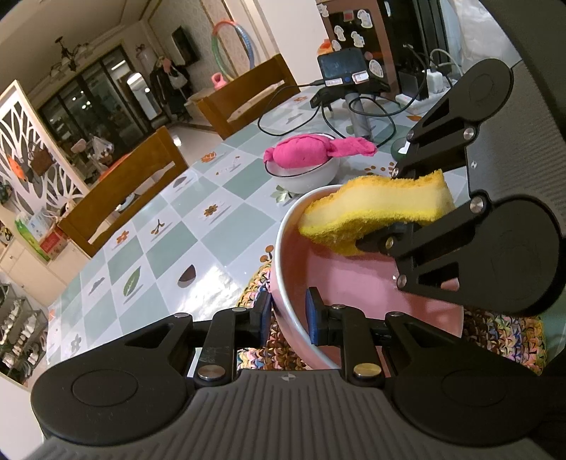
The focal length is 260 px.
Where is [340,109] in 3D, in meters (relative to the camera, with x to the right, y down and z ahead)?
(0.119, -0.298, 0.585)

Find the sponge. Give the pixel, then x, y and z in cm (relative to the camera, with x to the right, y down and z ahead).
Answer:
(379, 209), at (5.0, -1.3, 14.4)

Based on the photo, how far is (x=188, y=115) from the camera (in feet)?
13.38

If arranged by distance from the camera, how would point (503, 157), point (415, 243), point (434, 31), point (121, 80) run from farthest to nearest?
1. point (121, 80)
2. point (434, 31)
3. point (415, 243)
4. point (503, 157)

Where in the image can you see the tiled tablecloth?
[184,241]

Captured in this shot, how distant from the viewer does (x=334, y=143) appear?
32.9cm

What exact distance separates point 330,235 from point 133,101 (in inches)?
218.51

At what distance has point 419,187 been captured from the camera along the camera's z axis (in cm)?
13.4

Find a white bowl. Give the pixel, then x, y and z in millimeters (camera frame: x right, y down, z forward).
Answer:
(310, 173), at (26, -78, 342)

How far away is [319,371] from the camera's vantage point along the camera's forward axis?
0.197 ft

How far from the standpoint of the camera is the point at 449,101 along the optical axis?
0.12 m

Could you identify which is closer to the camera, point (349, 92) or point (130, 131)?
point (349, 92)

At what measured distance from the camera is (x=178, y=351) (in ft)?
0.24

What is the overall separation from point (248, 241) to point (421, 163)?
0.28 m

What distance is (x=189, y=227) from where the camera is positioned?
0.46 m

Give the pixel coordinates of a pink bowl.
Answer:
(354,283)

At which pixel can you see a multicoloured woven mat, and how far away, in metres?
(506, 333), 0.170 metres

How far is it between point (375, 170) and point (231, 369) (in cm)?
38.3

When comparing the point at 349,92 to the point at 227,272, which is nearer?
the point at 227,272

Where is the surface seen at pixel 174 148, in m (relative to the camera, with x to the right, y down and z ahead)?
(-0.325, -0.235, 0.668)

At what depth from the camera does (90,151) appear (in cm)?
270.0

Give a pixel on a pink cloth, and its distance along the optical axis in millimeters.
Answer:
(311,152), 340 millimeters

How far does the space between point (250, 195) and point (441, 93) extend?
0.45 metres
